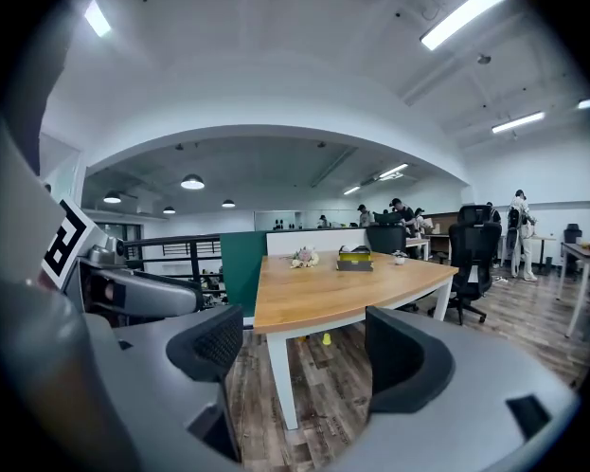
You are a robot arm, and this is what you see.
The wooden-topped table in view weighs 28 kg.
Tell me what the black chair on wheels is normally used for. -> Sitting at a desk
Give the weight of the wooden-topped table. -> 28 kg
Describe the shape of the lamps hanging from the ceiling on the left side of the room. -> They are round and dome-shaped.
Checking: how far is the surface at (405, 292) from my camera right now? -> 0.40 m.
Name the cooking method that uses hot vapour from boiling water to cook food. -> Steaming
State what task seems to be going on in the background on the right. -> People seem to be standing and working at desks in a shared workspace.
